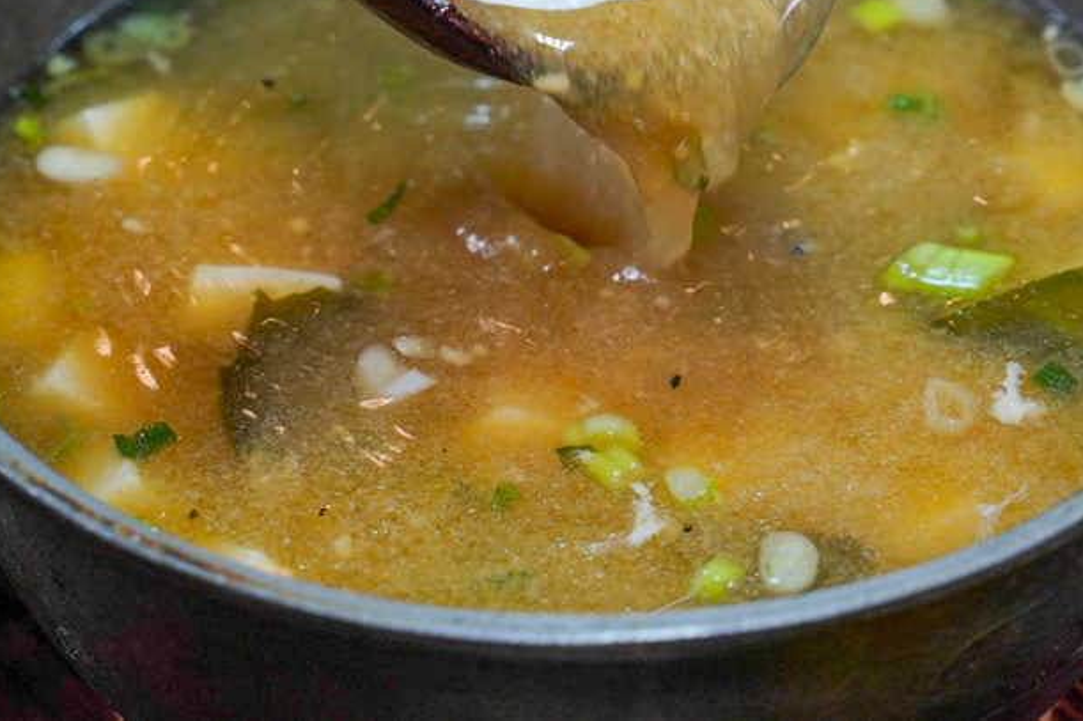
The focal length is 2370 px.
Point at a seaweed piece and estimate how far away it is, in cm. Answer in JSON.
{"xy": [1075, 307], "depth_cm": 27.9}
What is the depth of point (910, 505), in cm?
25.8
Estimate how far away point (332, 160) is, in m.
0.302
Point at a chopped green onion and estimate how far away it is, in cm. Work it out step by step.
Location: (945, 270)
Endpoints: (881, 277), (1016, 261)
Size in the image = √((1016 - 881)² + (277 - 261)²) = 136 px
Actual size ≈ 1.6 cm
Distance from the camera = focal length · actual size / size in the image = 2370 · 1.6 / 136 = 27.9 cm
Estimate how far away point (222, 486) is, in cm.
25.9
